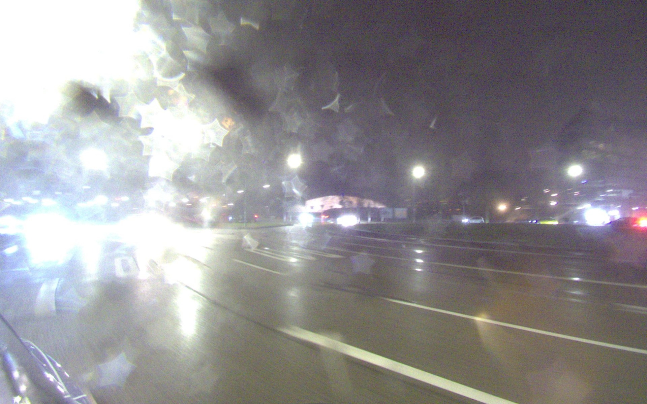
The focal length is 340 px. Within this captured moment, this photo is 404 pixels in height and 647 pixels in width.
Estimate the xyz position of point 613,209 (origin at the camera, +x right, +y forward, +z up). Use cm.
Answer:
(4548, 5190, -132)

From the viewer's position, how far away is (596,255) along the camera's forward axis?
34.4 feet

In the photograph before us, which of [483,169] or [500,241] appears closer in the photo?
[500,241]

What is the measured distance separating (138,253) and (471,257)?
463 inches

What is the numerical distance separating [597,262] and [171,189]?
37658mm

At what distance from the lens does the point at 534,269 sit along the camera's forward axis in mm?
8365

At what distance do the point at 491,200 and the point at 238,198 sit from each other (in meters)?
49.3

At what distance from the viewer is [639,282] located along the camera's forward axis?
6.87m

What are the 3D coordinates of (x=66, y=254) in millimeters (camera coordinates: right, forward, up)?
(-9009, 12017, -1877)

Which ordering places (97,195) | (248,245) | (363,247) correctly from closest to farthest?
(363,247)
(248,245)
(97,195)

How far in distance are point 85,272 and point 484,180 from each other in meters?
72.9

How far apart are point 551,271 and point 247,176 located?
25262 mm

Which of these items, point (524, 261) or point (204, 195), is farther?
point (204, 195)

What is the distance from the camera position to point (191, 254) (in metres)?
11.8

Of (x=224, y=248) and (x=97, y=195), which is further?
(x=97, y=195)

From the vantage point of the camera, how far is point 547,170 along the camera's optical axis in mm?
63669

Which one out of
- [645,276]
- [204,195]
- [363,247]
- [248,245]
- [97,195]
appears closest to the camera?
[645,276]

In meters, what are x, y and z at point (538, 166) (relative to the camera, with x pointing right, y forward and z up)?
(42.67, 65.17, 6.52)

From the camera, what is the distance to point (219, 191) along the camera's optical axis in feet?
176

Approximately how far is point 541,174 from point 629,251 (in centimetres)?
6344

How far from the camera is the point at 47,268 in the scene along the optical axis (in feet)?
29.7

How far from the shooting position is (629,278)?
23.6 feet

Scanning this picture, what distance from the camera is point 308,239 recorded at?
18093mm
